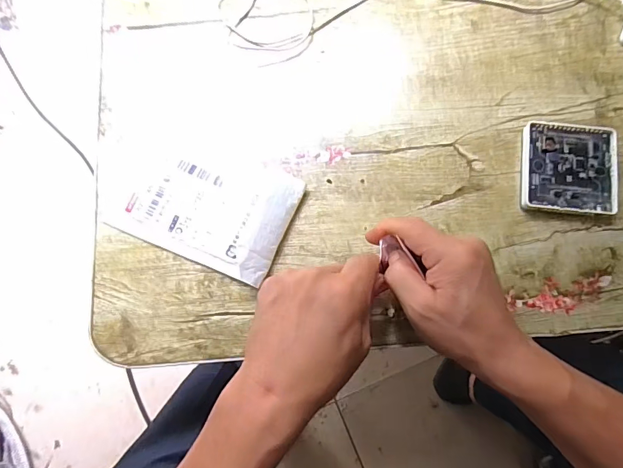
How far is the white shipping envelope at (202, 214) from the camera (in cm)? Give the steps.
Endpoints: (104, 160), (284, 237)
True size ≈ 18.1 cm
Size in pixels = √((284 - 104)² + (237 - 160)²) = 196 px
Focal length ≈ 410 px
Depth = focal length × true size / size in pixels = 410 × 18.1 / 196 = 37.9 cm
